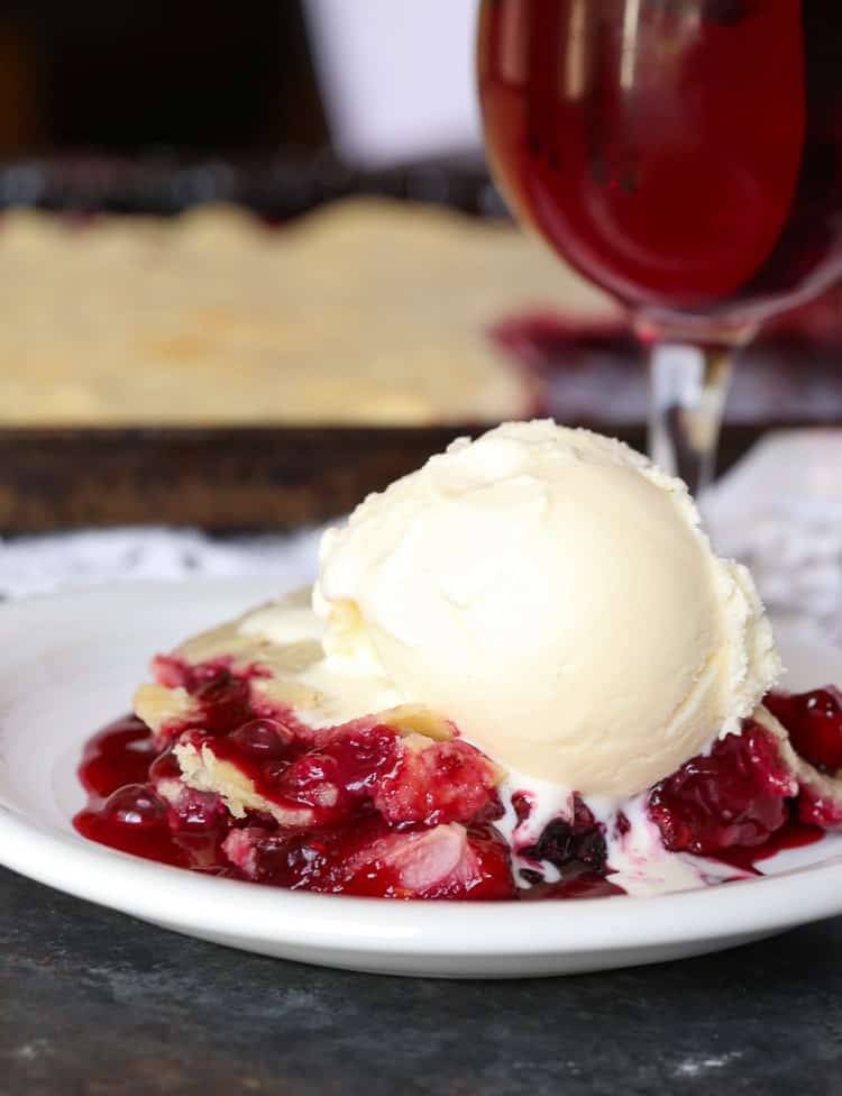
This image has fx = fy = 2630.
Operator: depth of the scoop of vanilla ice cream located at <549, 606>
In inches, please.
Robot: 14.4
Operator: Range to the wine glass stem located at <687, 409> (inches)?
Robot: 18.7
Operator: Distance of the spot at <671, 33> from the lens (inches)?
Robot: 16.7
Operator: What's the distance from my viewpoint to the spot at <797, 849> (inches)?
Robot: 14.5
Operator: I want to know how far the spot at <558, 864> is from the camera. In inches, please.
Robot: 14.1
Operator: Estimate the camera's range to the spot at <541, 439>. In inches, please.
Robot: 15.3
